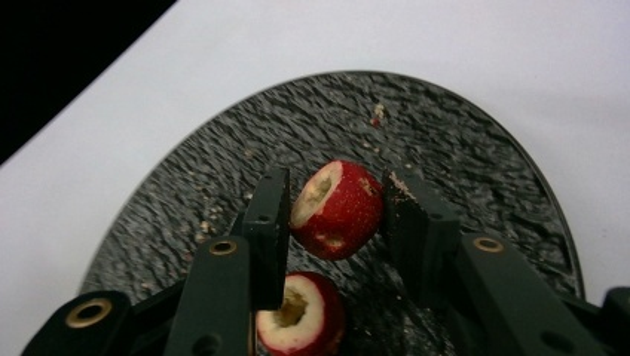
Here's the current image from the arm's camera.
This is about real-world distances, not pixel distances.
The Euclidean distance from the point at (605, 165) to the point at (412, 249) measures 10 cm.
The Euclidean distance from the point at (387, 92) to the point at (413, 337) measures 11 cm.
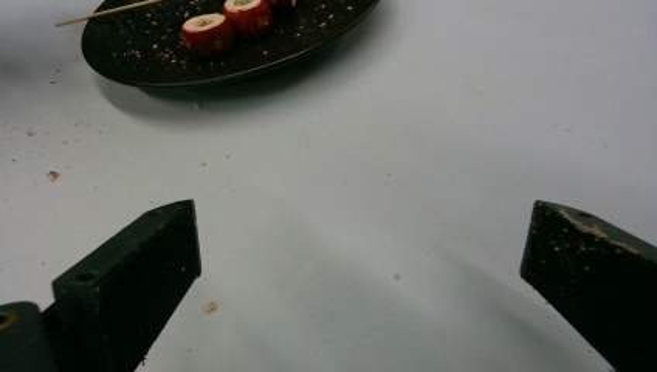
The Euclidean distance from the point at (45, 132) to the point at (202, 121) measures 10 cm.
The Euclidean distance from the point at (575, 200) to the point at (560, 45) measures 11 cm.
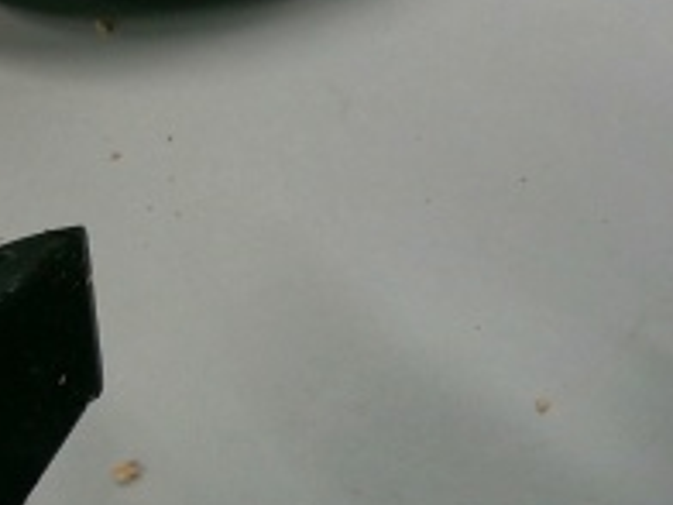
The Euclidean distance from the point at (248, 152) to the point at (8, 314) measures 9 cm.
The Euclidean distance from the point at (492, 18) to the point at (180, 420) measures 11 cm.
